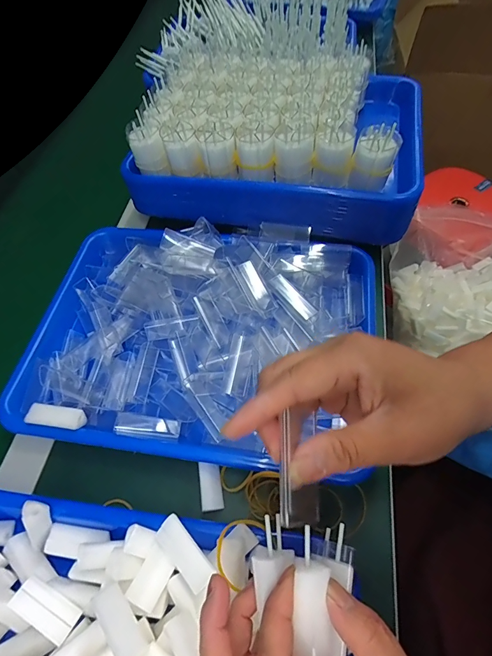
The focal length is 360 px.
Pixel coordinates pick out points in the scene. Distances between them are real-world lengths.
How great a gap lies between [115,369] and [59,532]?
13.9 centimetres

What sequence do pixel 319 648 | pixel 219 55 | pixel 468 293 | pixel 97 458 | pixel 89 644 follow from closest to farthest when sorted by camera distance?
pixel 319 648 → pixel 89 644 → pixel 97 458 → pixel 219 55 → pixel 468 293

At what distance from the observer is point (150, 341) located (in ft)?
1.187

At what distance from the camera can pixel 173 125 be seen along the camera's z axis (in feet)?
1.240

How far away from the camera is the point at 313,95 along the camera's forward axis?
15.73 inches

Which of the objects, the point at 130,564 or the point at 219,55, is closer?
the point at 130,564

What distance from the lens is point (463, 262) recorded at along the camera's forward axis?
2.894ft

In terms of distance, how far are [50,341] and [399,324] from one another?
76.4cm

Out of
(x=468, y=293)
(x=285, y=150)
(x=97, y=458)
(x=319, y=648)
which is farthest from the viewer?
(x=468, y=293)

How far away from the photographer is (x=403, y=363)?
18.3 centimetres

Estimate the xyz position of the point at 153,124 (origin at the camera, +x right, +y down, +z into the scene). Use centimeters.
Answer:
(-10.0, -22.1, 39.3)

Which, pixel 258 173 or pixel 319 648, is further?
pixel 258 173

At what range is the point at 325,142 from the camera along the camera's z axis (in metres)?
0.357

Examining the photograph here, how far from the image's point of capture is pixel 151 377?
34.3 cm

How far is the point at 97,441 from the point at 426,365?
0.847ft

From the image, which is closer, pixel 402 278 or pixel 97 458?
pixel 97 458

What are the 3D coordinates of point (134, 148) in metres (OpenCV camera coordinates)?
(-0.120, -0.193, 0.389)

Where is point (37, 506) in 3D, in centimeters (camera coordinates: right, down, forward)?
(-15.3, 13.1, 26.4)

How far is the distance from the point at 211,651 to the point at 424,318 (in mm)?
790

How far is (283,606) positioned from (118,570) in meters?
0.134

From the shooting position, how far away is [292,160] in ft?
1.218

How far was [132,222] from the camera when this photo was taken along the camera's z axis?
0.478 meters

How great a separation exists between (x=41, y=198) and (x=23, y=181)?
0.094ft
